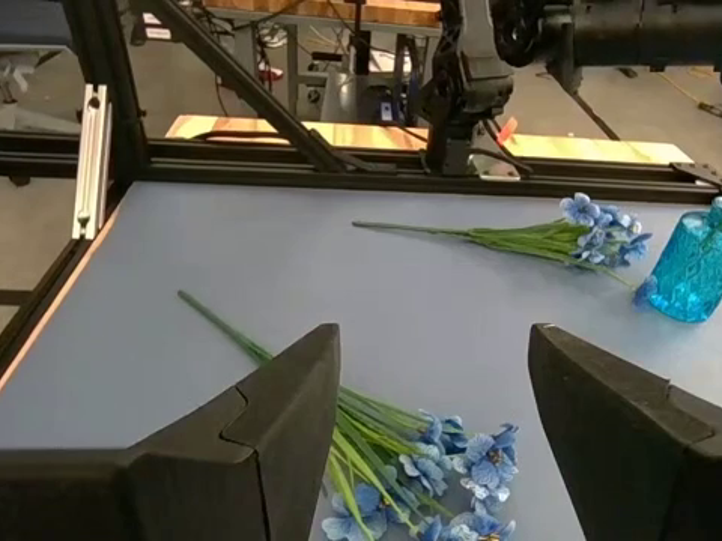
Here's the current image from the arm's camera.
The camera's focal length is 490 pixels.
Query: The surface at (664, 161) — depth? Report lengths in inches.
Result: 26.5 in
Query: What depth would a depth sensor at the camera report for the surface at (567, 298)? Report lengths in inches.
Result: 17.4 in
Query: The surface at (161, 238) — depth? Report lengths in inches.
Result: 19.1 in
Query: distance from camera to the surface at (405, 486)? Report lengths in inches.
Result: 11.2 in
